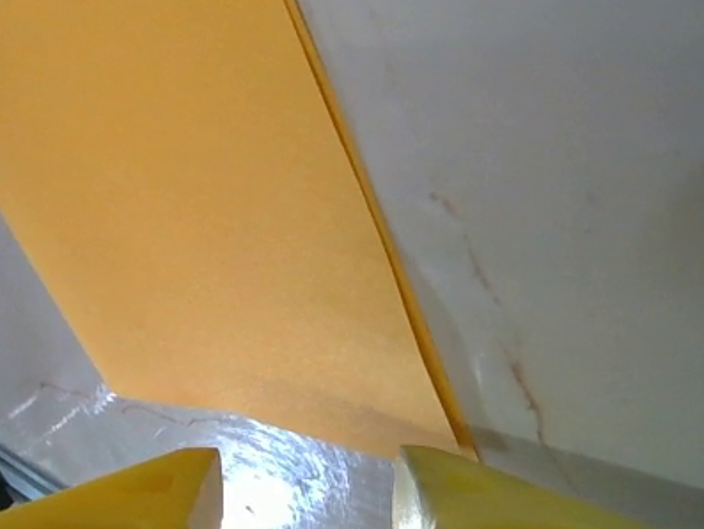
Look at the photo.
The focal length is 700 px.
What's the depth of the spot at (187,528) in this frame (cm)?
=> about 7.1 centimetres
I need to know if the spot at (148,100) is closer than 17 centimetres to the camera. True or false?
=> true
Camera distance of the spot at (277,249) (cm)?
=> about 10.0 centimetres
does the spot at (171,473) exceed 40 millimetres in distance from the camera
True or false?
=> true
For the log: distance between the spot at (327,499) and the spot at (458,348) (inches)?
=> about 2.4 inches
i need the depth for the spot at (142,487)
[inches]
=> about 3.1 inches
